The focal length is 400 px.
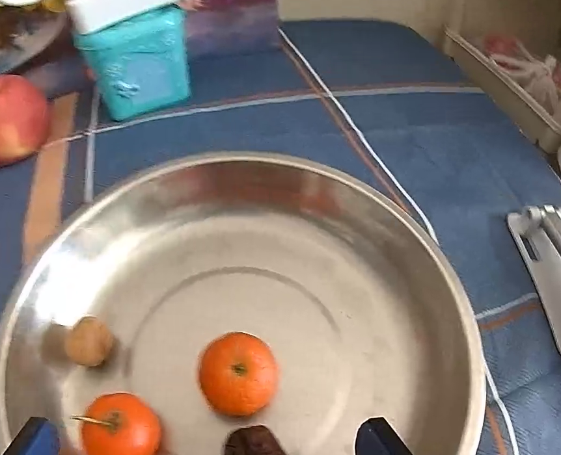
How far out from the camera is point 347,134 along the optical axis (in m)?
0.30

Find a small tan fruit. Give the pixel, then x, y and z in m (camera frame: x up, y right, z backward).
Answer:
(90, 342), at (-0.054, -0.091, -0.170)

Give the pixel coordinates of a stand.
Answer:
[550,286]

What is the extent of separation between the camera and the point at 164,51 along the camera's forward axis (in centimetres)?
28.0

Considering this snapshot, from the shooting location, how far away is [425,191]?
269 millimetres

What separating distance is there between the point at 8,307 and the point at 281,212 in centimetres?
16.0

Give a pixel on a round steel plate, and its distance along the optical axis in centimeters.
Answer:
[337,231], 22.9 centimeters

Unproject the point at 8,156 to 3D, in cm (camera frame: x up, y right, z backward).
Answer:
(6.7, -20.9, -26.2)

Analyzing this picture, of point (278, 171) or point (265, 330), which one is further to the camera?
point (278, 171)

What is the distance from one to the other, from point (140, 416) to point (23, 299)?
8.9 centimetres

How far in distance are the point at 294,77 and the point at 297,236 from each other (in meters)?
0.19

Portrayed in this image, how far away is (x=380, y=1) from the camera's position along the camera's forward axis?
447 millimetres

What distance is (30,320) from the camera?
0.17 meters

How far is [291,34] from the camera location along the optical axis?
0.42m

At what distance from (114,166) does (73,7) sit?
0.415ft

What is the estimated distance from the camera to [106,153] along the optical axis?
27.4 cm

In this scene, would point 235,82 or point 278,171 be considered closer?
point 278,171

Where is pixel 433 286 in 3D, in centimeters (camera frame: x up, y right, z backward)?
(-2.6, 7.9, -19.3)

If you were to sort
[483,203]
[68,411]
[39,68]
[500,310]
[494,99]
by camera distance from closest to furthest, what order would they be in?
[68,411], [500,310], [483,203], [39,68], [494,99]

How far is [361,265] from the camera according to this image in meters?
0.22
